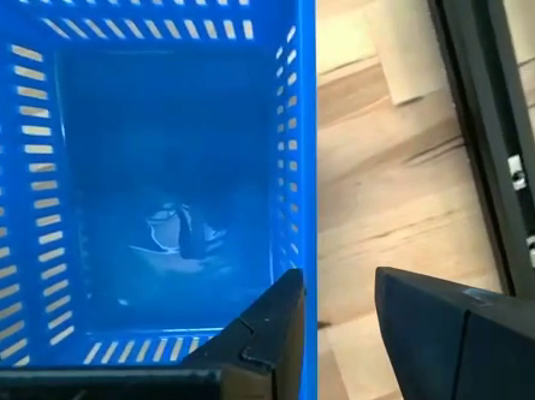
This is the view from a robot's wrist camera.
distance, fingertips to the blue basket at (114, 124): 12.7cm
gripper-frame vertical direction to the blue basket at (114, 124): up
